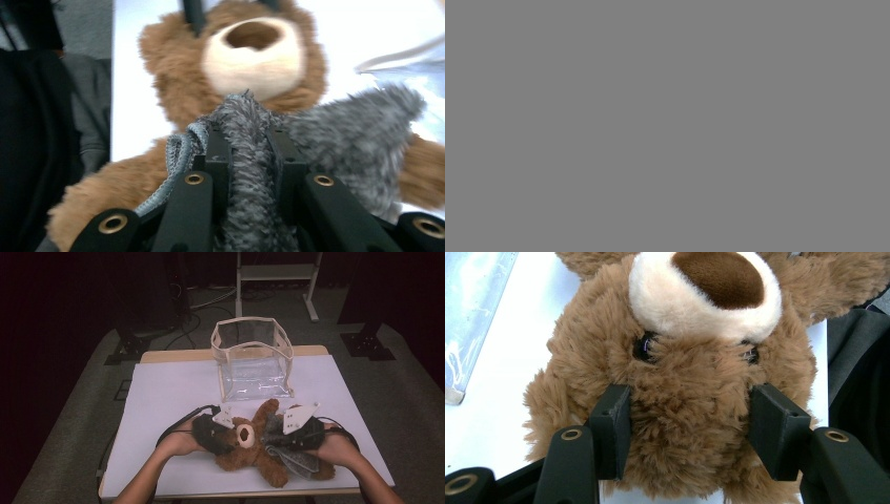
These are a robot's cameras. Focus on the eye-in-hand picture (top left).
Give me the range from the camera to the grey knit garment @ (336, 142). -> ~97 millimetres
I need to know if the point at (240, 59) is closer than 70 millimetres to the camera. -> Nope
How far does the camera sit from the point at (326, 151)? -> ~96 millimetres
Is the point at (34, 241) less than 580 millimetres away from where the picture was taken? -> Yep
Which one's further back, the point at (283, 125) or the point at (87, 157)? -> The point at (87, 157)
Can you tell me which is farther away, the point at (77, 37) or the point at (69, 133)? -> The point at (77, 37)
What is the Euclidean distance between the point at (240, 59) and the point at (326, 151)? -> ~78 millimetres
